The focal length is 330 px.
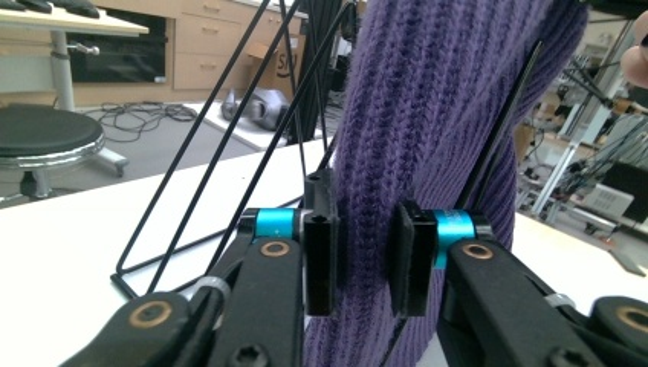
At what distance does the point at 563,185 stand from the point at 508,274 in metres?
3.018

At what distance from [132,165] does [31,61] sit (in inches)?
22.40

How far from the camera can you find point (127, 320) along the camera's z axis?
5.2 cm

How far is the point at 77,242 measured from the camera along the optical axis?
0.222m

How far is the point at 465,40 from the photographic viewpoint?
8.5cm

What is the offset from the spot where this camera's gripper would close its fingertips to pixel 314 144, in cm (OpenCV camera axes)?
(-2.7, -7.3, 45.2)

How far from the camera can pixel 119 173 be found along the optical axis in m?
1.522

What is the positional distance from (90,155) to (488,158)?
1018 mm

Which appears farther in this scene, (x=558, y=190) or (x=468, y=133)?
(x=558, y=190)

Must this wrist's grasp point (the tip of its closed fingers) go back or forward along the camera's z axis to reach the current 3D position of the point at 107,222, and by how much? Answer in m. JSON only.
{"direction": "forward", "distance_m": 0.133}

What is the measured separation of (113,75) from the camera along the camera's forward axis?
89.37 inches

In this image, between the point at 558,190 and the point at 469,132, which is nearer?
the point at 469,132

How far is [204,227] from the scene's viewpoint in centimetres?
26.6

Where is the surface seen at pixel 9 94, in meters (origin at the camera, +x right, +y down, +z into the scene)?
(-1.388, -0.393, 1.455)

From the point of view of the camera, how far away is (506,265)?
0.066 meters

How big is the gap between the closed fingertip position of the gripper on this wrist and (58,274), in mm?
193

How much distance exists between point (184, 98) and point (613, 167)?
10.597ft

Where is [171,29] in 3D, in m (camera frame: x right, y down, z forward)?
(-1.120, -1.126, 2.419)

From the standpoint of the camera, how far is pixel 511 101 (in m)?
0.103

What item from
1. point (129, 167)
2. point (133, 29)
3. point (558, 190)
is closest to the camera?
point (133, 29)

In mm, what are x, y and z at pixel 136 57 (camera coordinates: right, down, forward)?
(-1333, -894, 2338)

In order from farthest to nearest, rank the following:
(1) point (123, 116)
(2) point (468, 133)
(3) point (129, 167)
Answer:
(1) point (123, 116)
(3) point (129, 167)
(2) point (468, 133)

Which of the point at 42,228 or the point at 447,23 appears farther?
the point at 42,228

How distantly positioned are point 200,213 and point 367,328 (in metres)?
0.221

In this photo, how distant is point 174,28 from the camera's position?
2418 mm

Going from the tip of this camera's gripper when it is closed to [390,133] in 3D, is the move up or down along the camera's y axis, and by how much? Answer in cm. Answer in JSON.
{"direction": "up", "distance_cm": 2.0}

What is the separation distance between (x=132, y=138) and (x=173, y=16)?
1053 mm
